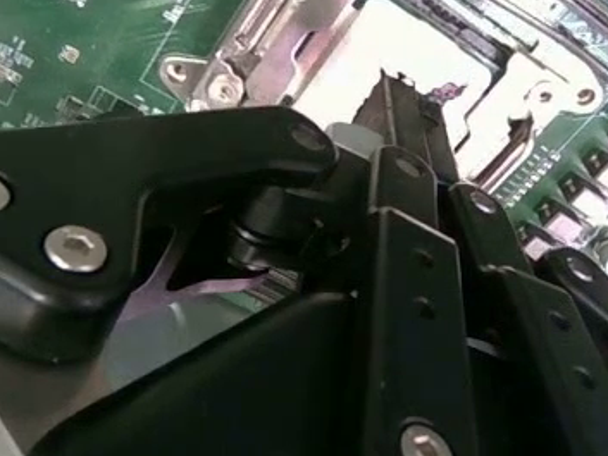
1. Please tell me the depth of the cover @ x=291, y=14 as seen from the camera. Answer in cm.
16.1 centimetres or so.
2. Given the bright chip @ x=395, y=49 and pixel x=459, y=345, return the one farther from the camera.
The bright chip @ x=395, y=49 is the farther one.
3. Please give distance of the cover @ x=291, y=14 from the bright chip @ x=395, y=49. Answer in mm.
~27 millimetres
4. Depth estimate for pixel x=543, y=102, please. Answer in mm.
Maybe 175 millimetres.
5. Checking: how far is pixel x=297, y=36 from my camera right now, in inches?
Pixel x=297, y=36 sits about 6.5 inches away.
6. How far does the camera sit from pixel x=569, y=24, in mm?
Roughly 165 millimetres from the viewpoint.
